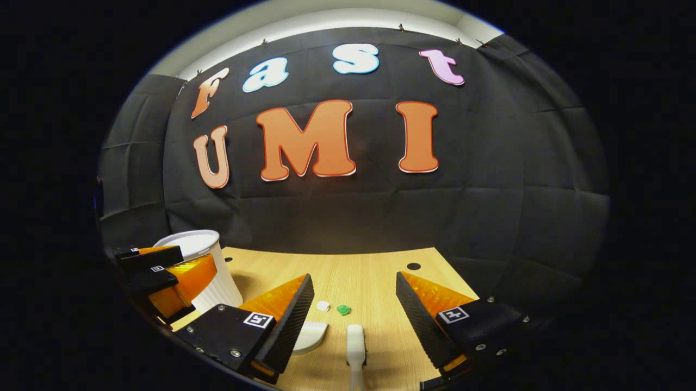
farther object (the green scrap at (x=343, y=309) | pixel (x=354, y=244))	pixel (x=354, y=244)
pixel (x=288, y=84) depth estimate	384 millimeters
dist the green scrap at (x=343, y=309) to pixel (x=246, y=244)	448 millimeters
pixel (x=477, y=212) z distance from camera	460 millimeters
